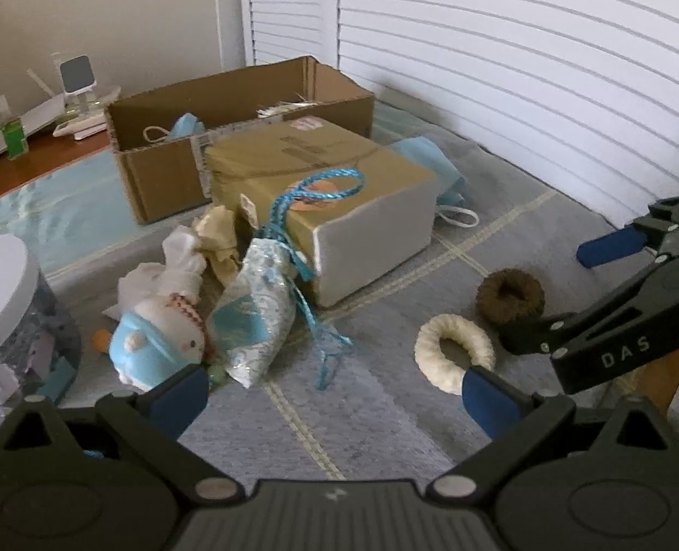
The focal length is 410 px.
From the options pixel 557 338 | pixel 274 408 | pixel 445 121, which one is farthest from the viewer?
pixel 445 121

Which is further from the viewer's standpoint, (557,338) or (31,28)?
(31,28)

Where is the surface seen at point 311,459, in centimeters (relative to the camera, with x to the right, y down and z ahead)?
(-1.2, 8.3, 17.0)

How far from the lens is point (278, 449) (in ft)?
0.569

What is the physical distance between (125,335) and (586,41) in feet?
1.297

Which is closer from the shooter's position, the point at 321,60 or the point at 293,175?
the point at 293,175

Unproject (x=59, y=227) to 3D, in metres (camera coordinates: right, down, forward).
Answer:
(-0.253, -0.043, 0.302)

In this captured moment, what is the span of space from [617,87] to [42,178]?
0.594 meters

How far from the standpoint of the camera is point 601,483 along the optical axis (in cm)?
5.3

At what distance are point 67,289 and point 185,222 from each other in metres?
0.107

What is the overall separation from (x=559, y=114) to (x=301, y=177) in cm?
26.3

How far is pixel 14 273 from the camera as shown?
15.8 centimetres

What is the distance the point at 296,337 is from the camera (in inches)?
8.64

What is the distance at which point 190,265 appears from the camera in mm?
224

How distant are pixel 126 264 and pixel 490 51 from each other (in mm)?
387

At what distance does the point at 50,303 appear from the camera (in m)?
0.186

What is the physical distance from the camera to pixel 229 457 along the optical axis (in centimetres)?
16.9

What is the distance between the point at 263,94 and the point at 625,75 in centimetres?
36.1

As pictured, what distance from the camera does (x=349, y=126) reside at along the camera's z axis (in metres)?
0.340

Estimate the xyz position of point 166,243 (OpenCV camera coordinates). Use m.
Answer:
(-0.104, -0.019, 0.229)

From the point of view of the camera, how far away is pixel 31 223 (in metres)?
0.309

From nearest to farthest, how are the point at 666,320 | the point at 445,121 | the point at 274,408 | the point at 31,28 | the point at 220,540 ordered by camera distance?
1. the point at 220,540
2. the point at 666,320
3. the point at 274,408
4. the point at 445,121
5. the point at 31,28

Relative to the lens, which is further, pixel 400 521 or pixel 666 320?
pixel 666 320
